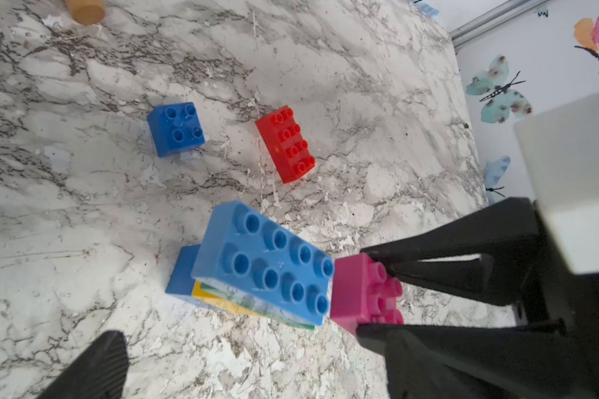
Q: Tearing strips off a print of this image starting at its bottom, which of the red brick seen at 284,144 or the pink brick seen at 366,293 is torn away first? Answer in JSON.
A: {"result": "the pink brick"}
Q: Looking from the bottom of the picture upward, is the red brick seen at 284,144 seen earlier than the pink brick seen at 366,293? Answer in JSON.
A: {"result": "no"}
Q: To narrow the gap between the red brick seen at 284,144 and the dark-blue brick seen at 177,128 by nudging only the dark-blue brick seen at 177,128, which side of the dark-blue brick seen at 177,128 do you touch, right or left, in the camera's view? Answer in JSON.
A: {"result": "left"}
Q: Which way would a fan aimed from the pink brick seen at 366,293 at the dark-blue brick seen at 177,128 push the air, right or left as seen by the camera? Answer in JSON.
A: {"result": "left"}
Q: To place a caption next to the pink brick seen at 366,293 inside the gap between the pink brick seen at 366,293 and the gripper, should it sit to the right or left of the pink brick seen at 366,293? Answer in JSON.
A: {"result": "left"}
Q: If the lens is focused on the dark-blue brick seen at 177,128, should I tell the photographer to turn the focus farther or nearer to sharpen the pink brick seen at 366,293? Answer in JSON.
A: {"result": "nearer"}
